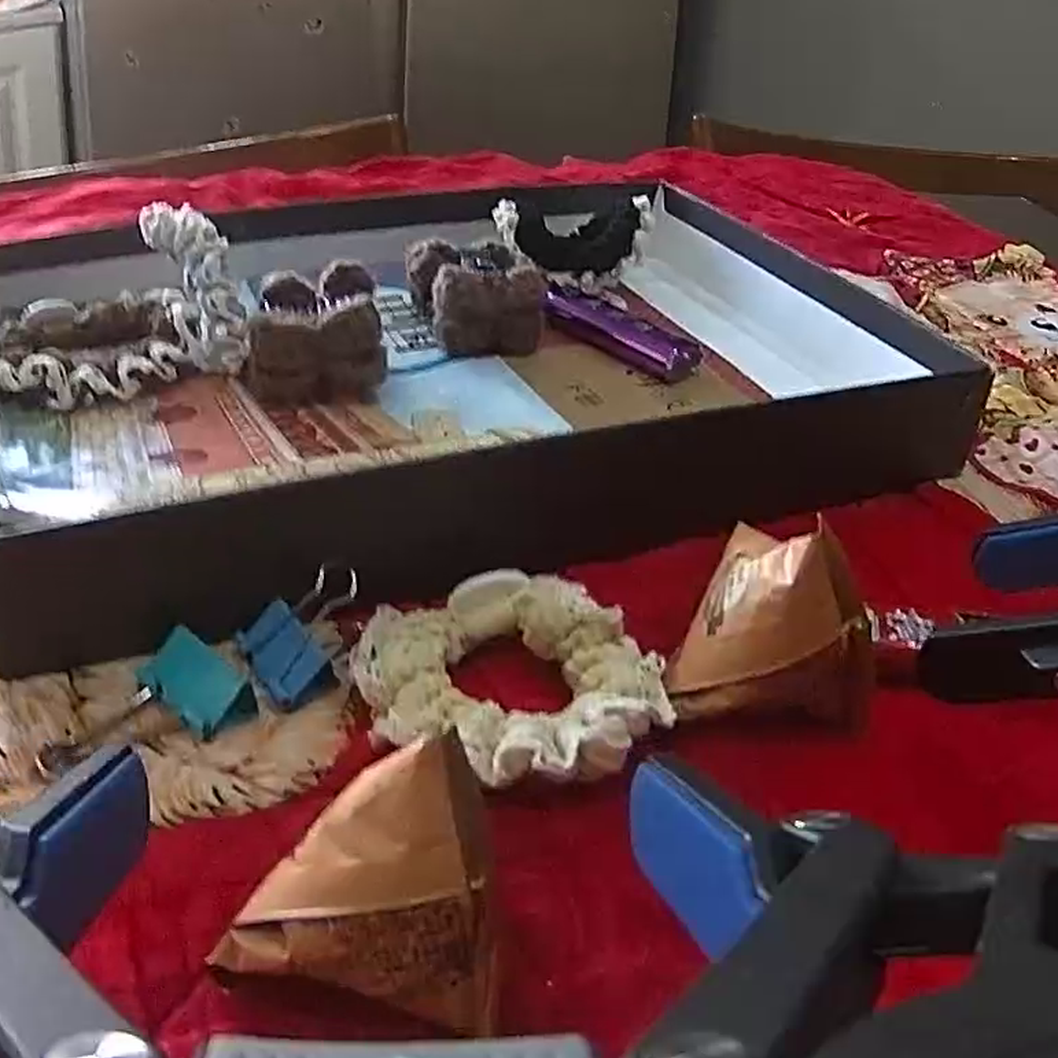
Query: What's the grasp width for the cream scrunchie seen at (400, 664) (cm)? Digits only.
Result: 6.3
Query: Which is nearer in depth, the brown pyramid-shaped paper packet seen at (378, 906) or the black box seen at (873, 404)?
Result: brown pyramid-shaped paper packet
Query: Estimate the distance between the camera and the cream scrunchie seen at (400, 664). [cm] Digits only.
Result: 22.4
